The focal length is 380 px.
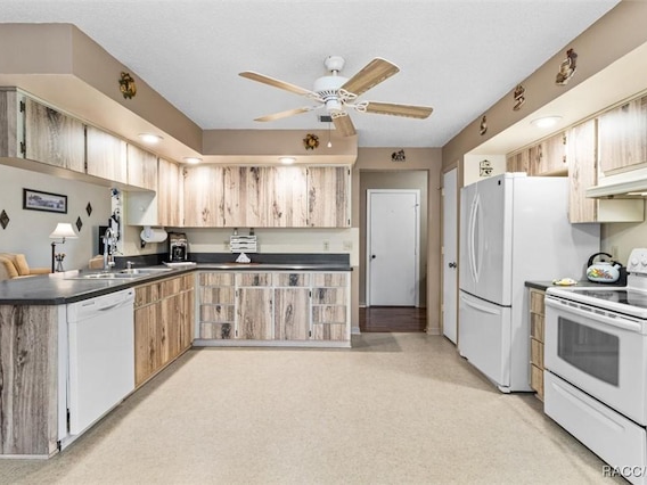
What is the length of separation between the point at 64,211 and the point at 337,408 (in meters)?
4.41

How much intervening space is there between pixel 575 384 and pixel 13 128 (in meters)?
3.58

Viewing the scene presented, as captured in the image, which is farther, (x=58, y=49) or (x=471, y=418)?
(x=471, y=418)

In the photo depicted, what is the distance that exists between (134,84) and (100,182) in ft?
3.55

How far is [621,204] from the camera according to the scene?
8.55ft

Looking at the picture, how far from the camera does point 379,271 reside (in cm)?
649

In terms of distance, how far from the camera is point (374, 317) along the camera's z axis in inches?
225

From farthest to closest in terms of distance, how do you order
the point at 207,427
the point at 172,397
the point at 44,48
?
the point at 172,397 → the point at 207,427 → the point at 44,48

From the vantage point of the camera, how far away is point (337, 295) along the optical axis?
4125 mm

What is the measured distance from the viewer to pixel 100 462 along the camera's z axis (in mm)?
2012

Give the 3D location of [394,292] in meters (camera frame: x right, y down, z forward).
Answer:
(1.23, 0.86, 6.49)

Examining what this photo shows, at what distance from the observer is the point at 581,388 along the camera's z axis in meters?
2.14

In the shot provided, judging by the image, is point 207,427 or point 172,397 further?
point 172,397

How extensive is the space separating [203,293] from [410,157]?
299 cm

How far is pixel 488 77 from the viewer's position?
8.71 feet

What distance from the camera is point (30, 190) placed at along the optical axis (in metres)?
4.49

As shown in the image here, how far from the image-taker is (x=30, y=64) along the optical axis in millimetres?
2009

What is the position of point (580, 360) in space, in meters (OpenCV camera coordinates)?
(1.48, 0.68, 2.17)

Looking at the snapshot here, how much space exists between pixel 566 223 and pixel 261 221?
9.98ft

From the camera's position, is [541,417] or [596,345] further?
[541,417]

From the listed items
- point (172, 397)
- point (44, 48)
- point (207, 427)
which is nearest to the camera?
point (44, 48)

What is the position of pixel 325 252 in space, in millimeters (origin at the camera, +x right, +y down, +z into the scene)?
(21, 124, 4770)

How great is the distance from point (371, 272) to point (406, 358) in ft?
9.07
